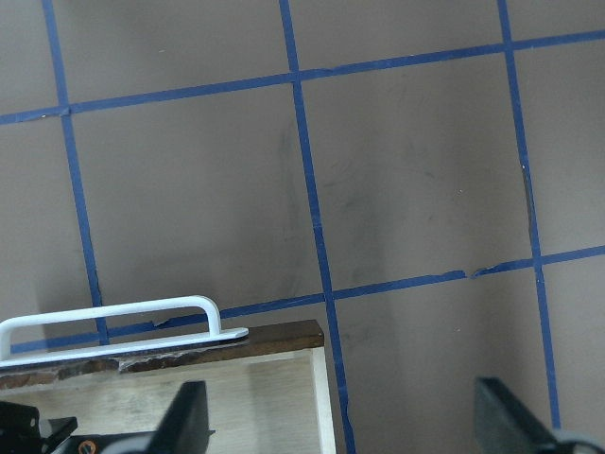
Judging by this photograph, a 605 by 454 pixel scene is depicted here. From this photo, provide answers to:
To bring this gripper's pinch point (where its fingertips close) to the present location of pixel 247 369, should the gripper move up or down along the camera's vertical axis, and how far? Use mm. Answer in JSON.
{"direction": "down", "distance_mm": 60}

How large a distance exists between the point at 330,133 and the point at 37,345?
38.5 centimetres

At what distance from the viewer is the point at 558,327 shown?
19.52 inches

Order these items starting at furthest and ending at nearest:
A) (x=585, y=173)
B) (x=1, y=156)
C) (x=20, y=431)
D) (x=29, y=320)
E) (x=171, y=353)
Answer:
(x=585, y=173)
(x=1, y=156)
(x=29, y=320)
(x=171, y=353)
(x=20, y=431)

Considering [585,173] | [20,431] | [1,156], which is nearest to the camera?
[20,431]

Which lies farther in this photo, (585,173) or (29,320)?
(585,173)

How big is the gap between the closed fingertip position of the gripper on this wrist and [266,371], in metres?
0.218

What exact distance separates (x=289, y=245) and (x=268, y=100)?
15.6 centimetres

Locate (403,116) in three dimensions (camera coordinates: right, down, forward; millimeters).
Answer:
(104, -117, 476)

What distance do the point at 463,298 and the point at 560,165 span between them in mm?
185

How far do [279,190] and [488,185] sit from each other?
0.759 feet

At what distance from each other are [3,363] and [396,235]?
0.369 metres

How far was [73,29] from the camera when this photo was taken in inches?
17.77

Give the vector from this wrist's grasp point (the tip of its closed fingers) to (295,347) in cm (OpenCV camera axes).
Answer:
(-1.9, 2.4, 13.9)

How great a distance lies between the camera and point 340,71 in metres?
0.470

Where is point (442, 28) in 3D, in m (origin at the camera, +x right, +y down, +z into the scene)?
(0.147, -0.213, 0.475)

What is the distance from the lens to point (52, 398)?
0.354 m

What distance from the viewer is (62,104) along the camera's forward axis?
45.3cm

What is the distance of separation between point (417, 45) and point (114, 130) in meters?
0.335

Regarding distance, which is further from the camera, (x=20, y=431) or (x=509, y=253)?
(x=509, y=253)

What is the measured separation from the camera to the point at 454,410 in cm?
49.2

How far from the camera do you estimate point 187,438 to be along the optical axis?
4.79 inches

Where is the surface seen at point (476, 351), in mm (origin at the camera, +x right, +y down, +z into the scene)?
(190, 143, 491)

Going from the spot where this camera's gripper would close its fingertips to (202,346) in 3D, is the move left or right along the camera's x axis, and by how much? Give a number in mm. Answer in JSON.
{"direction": "left", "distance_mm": 84}

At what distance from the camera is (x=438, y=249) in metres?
0.484

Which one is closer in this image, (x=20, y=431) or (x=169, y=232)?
(x=20, y=431)

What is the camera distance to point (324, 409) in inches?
12.67
